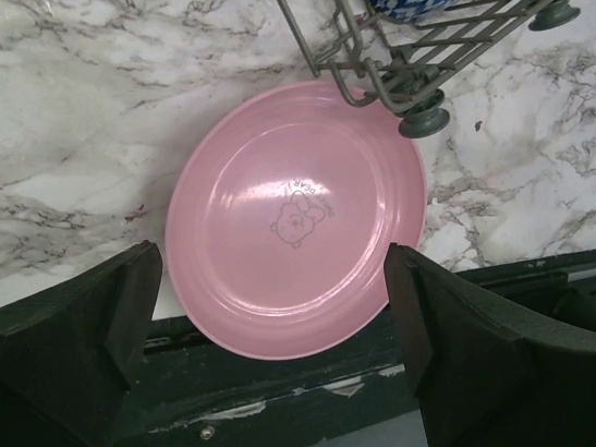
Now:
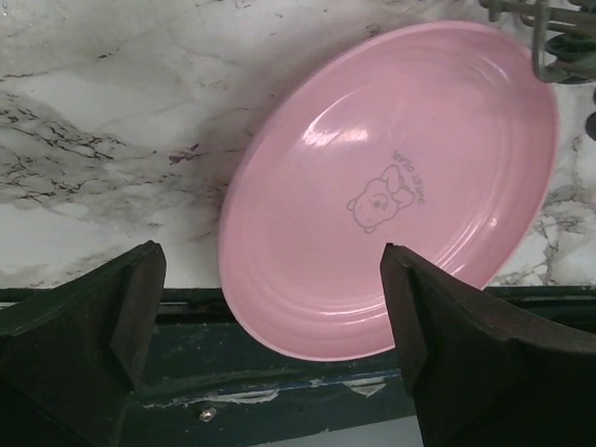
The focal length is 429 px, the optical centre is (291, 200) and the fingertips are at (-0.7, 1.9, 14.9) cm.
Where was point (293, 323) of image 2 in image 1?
[254, 332]
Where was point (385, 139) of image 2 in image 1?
[283, 172]
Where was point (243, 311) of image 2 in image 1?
[212, 330]
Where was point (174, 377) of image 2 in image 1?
[170, 402]
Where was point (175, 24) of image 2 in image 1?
[109, 128]
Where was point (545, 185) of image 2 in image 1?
[424, 183]
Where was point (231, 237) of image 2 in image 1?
[182, 268]
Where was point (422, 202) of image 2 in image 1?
[332, 214]
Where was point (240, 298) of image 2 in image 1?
[205, 319]
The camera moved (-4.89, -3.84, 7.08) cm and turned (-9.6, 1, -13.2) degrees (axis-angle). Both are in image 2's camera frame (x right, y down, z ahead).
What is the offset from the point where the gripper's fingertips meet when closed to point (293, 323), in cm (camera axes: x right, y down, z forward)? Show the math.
Same point in image 1: (254, 332)
Lens distortion: small
With the camera's turn undone = (254, 332) rotated by (9.6, -1, 13.2) degrees = (228, 245)
Shift in y = 245 − 323 = -78 px
Pixels from centre = 245 − 200 = 45 px
Depth = (focal length × move down − pixels from centre × move ahead) / shift = (429 × (-3.84) − 45 × 7.08) / (-78) = (-1647.36 − 318.6) / (-78) = -1965.96 / (-78) = 25.2 cm
Right of the camera = (x − centre x) × depth / focal length = (293 − 291) × 25.2 / 429 = 0.1 cm
Down from the camera = (y − centre y) × depth / focal length = (323 − 200) × 25.2 / 429 = 7.2 cm
Offset = (right, down, depth) − fingertips = (0.1, 7.2, 25.2) − (-0.7, 1.9, 14.9) = (0.8, 5.3, 10.3) cm
Would the fingertips close on that exact spot? no
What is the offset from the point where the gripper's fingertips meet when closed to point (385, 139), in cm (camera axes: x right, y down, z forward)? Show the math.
Same point in image 1: (283, 172)
Lens distortion: small
With the camera's turn undone = (283, 172) rotated by (9.6, -1, 13.2) degrees = (290, 97)
Shift in x = 290 − 385 = -95 px
Pixels from centre = 290 − 291 = -1 px
Depth = (focal length × move right − pixels from centre × move ahead) / shift = (429 × (-4.89) − (-1) × 7.08) / (-95) = (-2097.81 − (-7.08)) / (-95) = -2090.73 / (-95) = 22.0 cm
Right of the camera = (x − centre x) × depth / focal length = (385 − 291) × 22.0 / 429 = 4.8 cm
Down from the camera = (y − centre y) × depth / focal length = (139 − 200) × 22.0 / 429 = -3.1 cm
Offset = (right, down, depth) − fingertips = (4.8, -3.1, 22.0) − (-0.7, 1.9, 14.9) = (5.5, -5.0, 7.1) cm
Would the fingertips close on that exact spot? no
